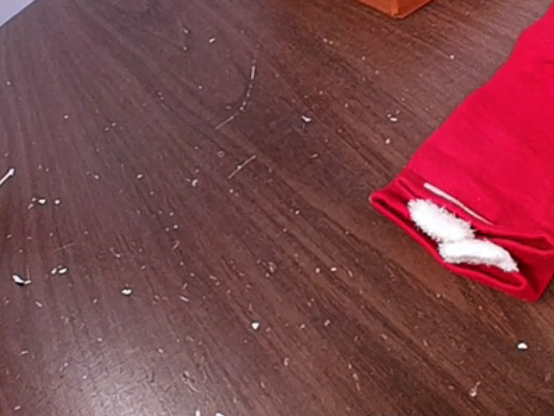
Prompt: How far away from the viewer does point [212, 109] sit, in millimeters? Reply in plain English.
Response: Measured from the camera, point [212, 109] is 283 millimeters away.

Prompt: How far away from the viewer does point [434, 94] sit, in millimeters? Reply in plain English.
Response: Measured from the camera, point [434, 94] is 237 millimeters away.

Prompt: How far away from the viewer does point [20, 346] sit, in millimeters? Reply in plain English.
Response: Measured from the camera, point [20, 346] is 226 millimeters away.

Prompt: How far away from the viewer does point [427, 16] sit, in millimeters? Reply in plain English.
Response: Measured from the camera, point [427, 16] is 274 millimeters away.

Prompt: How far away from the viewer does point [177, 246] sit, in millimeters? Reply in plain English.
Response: Measured from the camera, point [177, 246] is 233 millimeters away.

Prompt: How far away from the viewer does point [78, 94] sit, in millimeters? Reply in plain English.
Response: Measured from the camera, point [78, 94] is 347 millimeters away.

